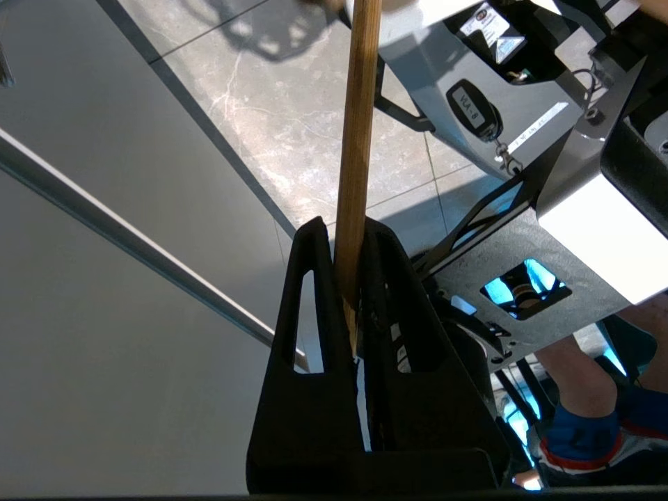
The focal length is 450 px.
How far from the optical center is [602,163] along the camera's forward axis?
30.7 centimetres

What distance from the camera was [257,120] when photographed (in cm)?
93.8

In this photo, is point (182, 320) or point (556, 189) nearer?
point (556, 189)

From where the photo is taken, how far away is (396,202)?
4.030ft

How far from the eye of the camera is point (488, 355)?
1.425 feet

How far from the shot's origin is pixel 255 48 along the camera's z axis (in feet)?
2.691

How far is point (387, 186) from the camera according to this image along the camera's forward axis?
117.0 centimetres

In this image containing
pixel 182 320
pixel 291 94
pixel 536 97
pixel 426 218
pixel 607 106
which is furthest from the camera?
pixel 426 218

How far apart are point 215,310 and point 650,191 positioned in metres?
0.439

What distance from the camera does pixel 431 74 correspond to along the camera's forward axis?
0.610 metres

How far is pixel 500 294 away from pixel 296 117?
2.260 feet

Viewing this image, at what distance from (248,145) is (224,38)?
0.242m

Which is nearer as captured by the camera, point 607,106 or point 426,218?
point 607,106

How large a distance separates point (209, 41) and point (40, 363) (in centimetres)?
67.2

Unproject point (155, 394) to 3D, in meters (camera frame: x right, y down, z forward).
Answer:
(-0.151, 0.121, 0.371)

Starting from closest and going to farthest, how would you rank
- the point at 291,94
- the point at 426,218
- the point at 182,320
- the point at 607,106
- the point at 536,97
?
the point at 607,106, the point at 182,320, the point at 536,97, the point at 291,94, the point at 426,218

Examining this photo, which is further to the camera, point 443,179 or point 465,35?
point 443,179

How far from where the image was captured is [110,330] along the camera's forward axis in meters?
0.353

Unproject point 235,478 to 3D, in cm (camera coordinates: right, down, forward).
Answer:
(-9.7, 22.3, 43.3)

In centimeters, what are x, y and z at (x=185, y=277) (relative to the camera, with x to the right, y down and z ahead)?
(-17.0, 3.1, 50.6)

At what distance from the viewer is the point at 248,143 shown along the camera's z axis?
98.0cm

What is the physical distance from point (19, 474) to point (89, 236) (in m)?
0.200

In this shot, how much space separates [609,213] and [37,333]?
399 millimetres
